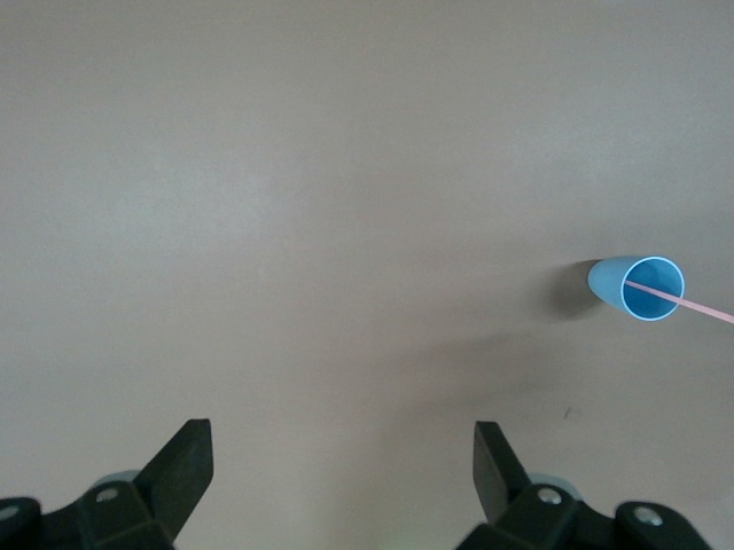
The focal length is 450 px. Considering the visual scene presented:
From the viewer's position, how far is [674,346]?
2.124 feet

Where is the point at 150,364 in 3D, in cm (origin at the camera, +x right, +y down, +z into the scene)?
(-31.2, 12.1, 62.7)

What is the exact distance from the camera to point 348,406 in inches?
25.33

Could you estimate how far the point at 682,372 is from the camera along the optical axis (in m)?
0.653

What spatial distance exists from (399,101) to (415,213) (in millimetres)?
150

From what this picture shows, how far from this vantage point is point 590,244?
0.624m

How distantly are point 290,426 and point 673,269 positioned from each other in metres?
0.543

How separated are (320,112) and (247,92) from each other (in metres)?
0.100

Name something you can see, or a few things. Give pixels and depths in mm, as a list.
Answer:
- cup (651, 288): 543 mm

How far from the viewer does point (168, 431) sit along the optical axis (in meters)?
0.640

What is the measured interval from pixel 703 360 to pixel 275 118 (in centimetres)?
70.6

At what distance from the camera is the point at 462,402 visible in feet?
2.126

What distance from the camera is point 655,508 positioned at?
9.9 centimetres

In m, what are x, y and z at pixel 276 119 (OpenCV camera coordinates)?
(-0.124, -0.213, 0.589)

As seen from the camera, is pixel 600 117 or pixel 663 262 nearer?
pixel 663 262

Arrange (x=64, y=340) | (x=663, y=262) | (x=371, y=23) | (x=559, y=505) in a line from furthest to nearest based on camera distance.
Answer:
(x=64, y=340) → (x=371, y=23) → (x=663, y=262) → (x=559, y=505)

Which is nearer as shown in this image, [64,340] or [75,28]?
[75,28]

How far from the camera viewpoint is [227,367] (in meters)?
0.630
